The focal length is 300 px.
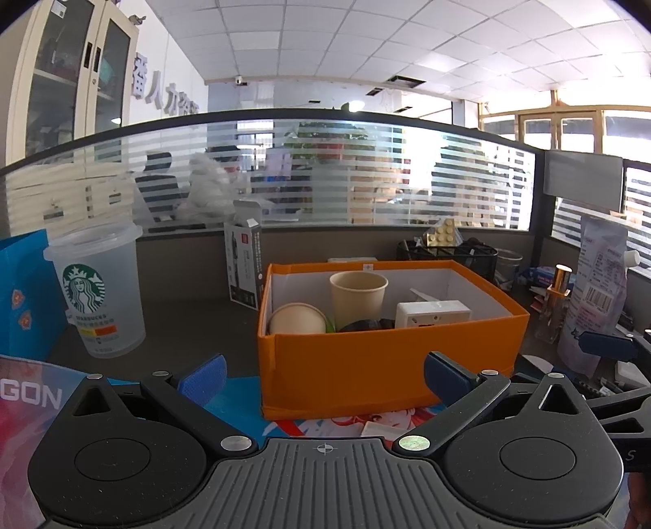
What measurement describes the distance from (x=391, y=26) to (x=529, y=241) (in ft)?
9.835

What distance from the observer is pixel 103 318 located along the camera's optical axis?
12.92 inches

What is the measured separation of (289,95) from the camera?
4.298m

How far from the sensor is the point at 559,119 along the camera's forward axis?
9.614 ft

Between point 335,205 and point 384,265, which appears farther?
point 335,205

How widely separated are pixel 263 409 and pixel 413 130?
1.738 ft

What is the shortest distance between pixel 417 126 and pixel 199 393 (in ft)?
1.891

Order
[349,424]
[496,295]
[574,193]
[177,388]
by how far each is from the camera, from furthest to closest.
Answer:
[574,193]
[496,295]
[349,424]
[177,388]

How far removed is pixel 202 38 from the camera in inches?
91.72

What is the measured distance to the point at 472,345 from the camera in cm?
26.5

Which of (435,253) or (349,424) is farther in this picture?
(435,253)

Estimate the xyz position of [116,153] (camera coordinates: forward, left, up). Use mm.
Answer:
(433, 393, 238)

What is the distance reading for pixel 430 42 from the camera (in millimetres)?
2501

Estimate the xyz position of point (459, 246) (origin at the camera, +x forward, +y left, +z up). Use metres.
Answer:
(0.558, -0.263, 0.067)

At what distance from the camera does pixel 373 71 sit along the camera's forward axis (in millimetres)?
3752

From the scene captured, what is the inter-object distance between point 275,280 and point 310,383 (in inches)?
7.72

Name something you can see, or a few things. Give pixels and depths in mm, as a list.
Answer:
- upright paper cup (357, 298): 359 mm
- orange box (389, 366): 261 mm
- white socket block (433, 313): 316 mm
- paper bowl (297, 320): 340 mm
- frosted plastic tumbler (101, 289): 316 mm
- desk (183, 321): 467 mm

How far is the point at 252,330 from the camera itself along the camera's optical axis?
45.3 centimetres
